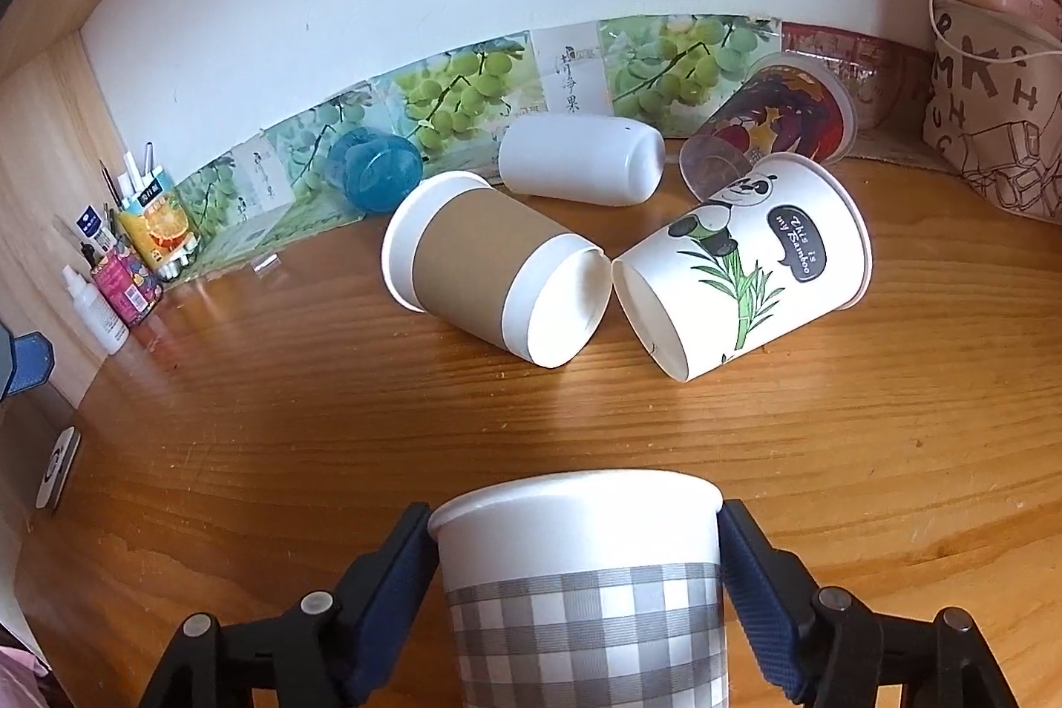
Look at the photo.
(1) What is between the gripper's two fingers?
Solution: The gripper has a white cup with a grey checked band between its fingers.
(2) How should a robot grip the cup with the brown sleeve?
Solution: It should squeeze gently around the sleeve so the cup's thin wall doesn't get crushed.
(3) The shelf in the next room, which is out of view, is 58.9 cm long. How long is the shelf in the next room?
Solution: 58.9 cm
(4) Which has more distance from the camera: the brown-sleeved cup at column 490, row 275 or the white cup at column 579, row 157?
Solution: The white cup.
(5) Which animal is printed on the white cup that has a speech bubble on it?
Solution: A panda is printed on it, along with a green bamboo plant.
